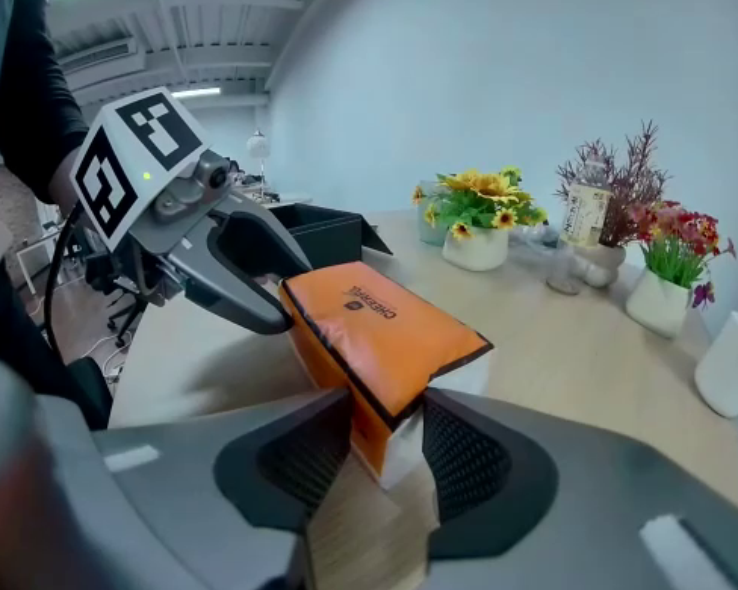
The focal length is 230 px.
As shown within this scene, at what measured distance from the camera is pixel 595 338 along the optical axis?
204mm

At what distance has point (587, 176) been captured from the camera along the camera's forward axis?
0.222m

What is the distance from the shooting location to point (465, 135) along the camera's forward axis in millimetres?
786

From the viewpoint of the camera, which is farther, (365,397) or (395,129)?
(395,129)

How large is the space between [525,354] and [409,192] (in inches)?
46.66

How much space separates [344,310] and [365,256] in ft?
1.016

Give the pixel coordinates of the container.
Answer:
(316,223)

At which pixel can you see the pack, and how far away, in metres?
[377, 327], 0.129 metres

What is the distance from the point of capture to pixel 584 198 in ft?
0.740

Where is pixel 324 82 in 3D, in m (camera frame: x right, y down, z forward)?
(-0.464, -1.936, 1.605)

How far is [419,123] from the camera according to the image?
963 mm

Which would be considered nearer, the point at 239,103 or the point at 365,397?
the point at 365,397

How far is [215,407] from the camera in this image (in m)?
0.167

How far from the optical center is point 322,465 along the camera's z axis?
8.9 cm

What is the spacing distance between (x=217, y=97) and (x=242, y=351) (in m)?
5.507

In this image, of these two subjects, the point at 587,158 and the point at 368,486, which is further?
the point at 587,158

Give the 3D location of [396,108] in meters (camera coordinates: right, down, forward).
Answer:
(0.137, -1.060, 1.052)

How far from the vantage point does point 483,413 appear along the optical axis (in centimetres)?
7.6

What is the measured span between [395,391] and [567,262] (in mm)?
398
